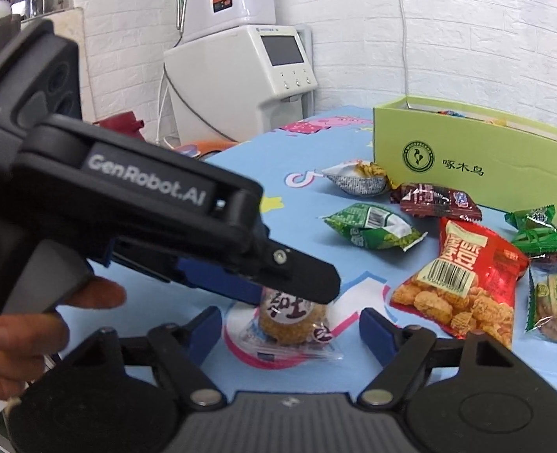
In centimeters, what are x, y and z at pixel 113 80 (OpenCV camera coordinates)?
(-58.3, -51.7, 80.9)

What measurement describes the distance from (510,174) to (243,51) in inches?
27.42

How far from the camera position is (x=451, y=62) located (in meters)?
0.591

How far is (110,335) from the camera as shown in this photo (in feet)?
0.257

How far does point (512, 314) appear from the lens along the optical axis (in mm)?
125

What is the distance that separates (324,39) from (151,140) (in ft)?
2.353

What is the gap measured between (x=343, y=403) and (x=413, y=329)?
56 mm

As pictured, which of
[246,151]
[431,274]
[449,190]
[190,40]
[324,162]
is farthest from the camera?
[190,40]

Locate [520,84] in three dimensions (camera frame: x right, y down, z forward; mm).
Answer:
(619, -384, 493)

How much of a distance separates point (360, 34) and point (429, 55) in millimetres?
211

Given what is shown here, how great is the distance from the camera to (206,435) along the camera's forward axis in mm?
42

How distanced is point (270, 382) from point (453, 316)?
114mm

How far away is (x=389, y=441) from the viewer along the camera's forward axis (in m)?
0.039

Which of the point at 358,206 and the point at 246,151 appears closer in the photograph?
the point at 358,206

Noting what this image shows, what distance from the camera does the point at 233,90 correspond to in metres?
0.768

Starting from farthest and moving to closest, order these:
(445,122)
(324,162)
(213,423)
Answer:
(324,162) > (445,122) > (213,423)

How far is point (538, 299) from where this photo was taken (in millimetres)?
130

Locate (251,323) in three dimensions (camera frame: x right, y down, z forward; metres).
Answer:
(-0.017, 0.062, 0.179)

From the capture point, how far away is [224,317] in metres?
0.185

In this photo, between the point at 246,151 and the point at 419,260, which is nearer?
the point at 419,260

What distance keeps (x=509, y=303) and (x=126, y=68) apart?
115.9 centimetres

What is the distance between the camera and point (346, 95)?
0.831m

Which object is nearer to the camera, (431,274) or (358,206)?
(431,274)
